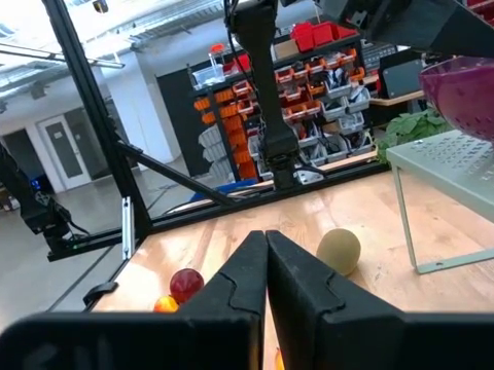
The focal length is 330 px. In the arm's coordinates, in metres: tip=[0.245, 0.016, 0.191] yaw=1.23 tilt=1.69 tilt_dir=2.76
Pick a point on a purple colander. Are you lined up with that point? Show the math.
Purple colander: pixel (492, 96)
Going straight down, the gripper lands: below the image
Error right in the image ~ 0.157 m
Error up in the image ~ 0.107 m
Image right, in the arm's axes = (cos(yaw), sin(yaw)) = (cos(1.23), sin(1.23)) = (0.334, 0.942)
Image up, in the arm's axes = (-sin(yaw), cos(yaw)) = (-0.942, 0.334)
Move = error right * image right + error up * image up = 0.157 * (0.334, 0.942) + 0.107 * (-0.942, 0.334) = (-0.048, 0.184) m
New position = tip + move = (0.245, 0.016) + (-0.048, 0.184) = (0.197, 0.200) m
Distance to move = sqrt((-0.048)**2 + 0.184**2) = 0.190 m
Lined up (within 0.02 m)? 0.190 >= 0.02, so no
